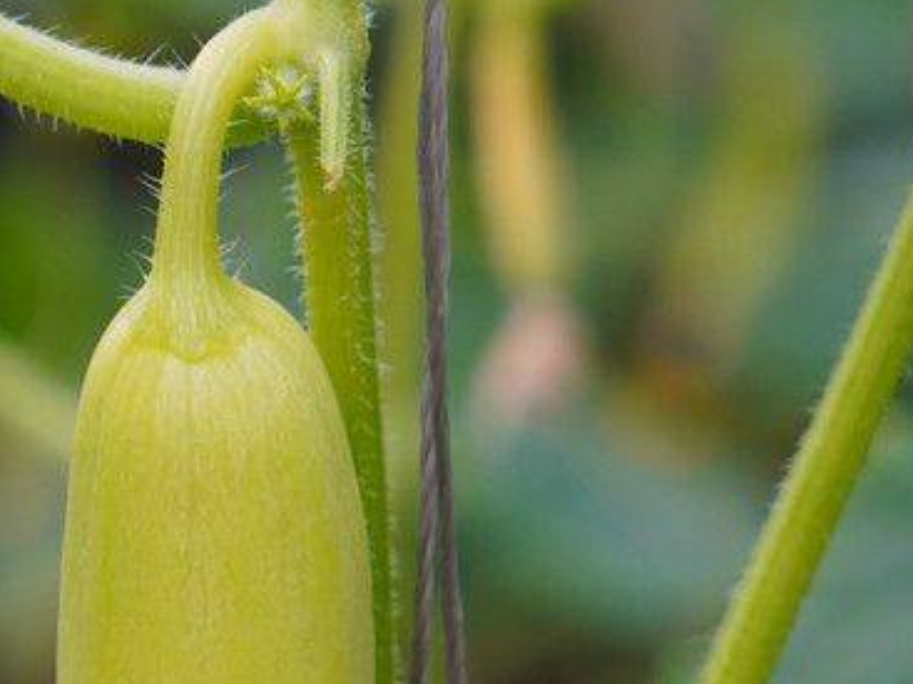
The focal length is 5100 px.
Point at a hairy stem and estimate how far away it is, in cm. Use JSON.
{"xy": [794, 518], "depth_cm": 49.6}
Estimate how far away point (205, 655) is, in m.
0.421
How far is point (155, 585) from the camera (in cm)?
42.3
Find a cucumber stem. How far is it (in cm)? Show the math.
Position in the image: (202, 180)
Endpoints: (172, 346), (252, 8)
Span in pixels = √((252 − 172)² + (346 − 8)²) = 347 px
Actual span ≈ 3.0 cm
Depth = focal length × actual span ÷ span in pixels = 5100 × 3.0 ÷ 347 = 44.1 cm
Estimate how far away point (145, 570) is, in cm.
42.3
